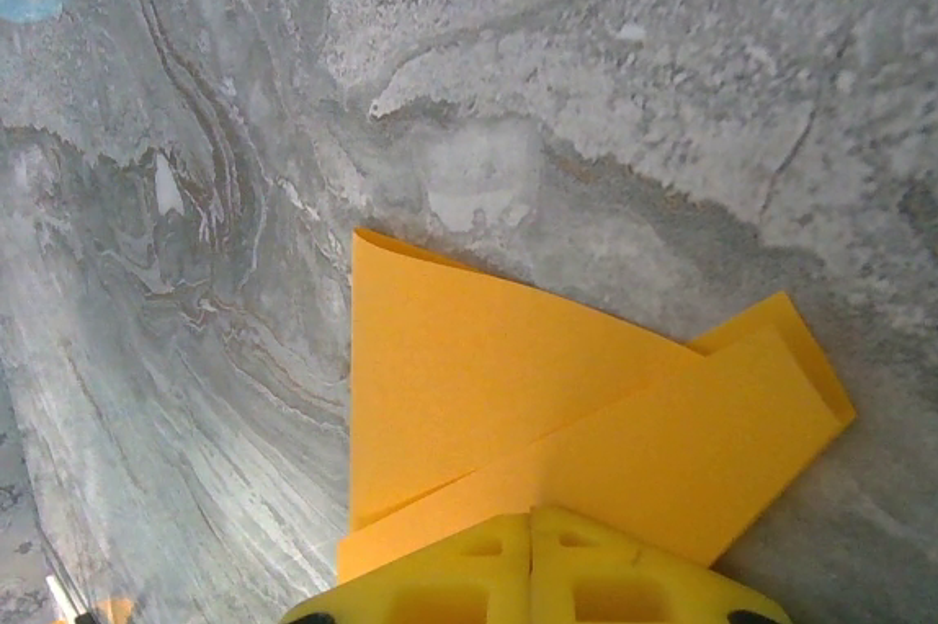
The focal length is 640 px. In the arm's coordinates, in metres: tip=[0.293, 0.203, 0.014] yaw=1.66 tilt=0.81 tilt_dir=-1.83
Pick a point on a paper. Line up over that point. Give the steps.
Paper: at (541, 401)
Going straight down, the gripper lands at: (545, 535)
Offset right in the image ≈ 0.001 m
Offset up in the image ≈ 0.022 m
Image right, in the arm's axes = (cos(yaw), sin(yaw)) = (cos(1.66), sin(1.66)) = (-0.089, 0.996)
Image up, in the arm's axes = (-sin(yaw), cos(yaw)) = (-0.996, -0.089)
Move = offset right × image right + offset up × image up = 0.001 × (-0.089, 0.996) + 0.022 × (-0.996, -0.089) = (-0.022, -0.001) m
Goal = tip + move = (0.293, 0.203) + (-0.022, -0.001) = (0.271, 0.202) m
Length of the move = √((-0.022)² + (-0.001)²) = 0.022 m
Lined up to begin with (within 0.02 m)? 0.022 ≥ 0.02, so no
